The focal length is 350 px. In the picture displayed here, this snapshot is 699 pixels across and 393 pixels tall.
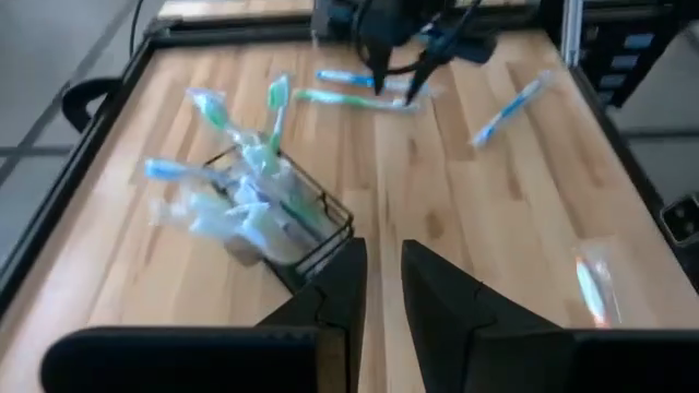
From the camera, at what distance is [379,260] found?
40.3cm

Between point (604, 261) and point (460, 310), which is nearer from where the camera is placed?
point (460, 310)

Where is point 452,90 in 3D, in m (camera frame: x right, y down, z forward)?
(0.161, -0.177, 0.566)

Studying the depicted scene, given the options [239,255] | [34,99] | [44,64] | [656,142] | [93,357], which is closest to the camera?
[93,357]

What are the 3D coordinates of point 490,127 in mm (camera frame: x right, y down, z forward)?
(197, -104, 501)

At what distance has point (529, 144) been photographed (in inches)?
19.24

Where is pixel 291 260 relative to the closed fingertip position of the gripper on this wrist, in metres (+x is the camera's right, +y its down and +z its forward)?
(-0.060, 0.030, 0.179)

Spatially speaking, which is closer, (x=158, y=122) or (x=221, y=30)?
(x=158, y=122)

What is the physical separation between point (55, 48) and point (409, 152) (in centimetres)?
320.3

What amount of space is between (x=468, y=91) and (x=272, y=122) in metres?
0.314

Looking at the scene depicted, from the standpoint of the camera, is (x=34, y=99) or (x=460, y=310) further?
(x=34, y=99)

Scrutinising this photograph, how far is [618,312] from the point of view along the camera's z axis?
0.352 m

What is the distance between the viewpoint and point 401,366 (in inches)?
13.29

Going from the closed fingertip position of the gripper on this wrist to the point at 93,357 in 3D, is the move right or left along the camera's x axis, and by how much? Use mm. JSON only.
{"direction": "left", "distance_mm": 36}

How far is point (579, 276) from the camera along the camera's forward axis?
0.376 m

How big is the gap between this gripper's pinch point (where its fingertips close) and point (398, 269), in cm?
29.5

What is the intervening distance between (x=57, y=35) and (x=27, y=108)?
0.905 metres

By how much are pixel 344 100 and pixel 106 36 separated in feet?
9.606

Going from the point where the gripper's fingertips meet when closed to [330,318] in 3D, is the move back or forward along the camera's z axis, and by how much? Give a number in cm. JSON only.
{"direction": "back", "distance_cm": 4.8}

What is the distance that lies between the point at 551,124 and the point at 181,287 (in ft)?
1.755

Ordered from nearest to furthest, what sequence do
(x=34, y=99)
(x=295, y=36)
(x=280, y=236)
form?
(x=280, y=236)
(x=295, y=36)
(x=34, y=99)

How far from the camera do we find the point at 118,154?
52.9 cm

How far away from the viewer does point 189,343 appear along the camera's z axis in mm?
35

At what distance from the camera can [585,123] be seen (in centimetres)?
50.5

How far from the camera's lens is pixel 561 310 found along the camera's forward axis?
0.357 metres

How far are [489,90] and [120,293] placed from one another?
0.582 metres

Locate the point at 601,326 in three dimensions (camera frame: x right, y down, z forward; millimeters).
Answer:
(242, 123, 340)
